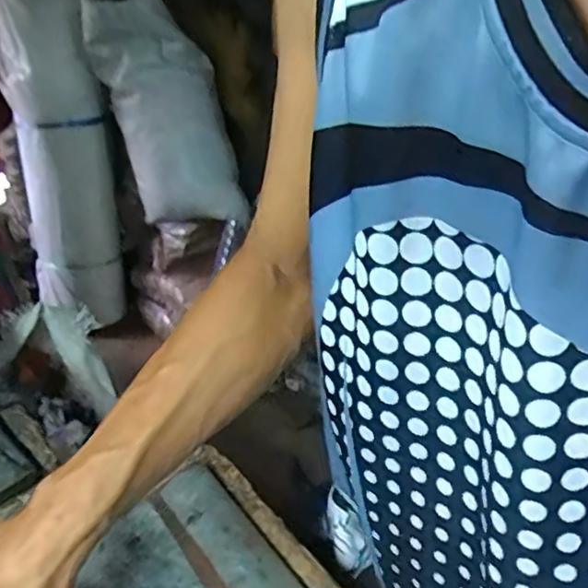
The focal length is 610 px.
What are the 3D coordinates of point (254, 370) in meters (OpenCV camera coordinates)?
(-0.027, 0.052, 0.419)

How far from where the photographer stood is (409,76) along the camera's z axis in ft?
0.750

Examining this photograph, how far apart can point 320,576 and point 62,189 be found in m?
1.846

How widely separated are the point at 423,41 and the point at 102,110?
200.5 centimetres

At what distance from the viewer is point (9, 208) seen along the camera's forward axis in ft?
7.726

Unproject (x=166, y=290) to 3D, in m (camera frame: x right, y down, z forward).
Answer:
(-0.419, -0.011, 2.004)

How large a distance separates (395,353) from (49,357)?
96.6 centimetres

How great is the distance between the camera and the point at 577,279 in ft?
0.663

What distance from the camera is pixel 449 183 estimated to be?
0.747ft

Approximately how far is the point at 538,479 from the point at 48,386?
1.044 metres

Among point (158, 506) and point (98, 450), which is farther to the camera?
point (158, 506)

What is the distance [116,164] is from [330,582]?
1879mm

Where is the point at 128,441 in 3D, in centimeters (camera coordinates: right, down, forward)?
(-10.4, 9.3, 38.5)

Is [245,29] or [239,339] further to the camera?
[245,29]

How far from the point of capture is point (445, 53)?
214mm

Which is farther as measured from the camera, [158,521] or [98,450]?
[158,521]

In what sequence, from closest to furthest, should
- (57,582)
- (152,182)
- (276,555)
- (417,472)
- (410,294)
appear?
(410,294) < (417,472) < (57,582) < (276,555) < (152,182)

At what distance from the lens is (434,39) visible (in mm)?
215

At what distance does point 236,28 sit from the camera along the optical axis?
1876 millimetres

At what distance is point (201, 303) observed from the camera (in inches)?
16.79

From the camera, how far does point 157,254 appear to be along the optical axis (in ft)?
6.444

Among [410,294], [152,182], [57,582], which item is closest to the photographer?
[410,294]

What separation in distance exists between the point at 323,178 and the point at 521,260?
0.111 meters
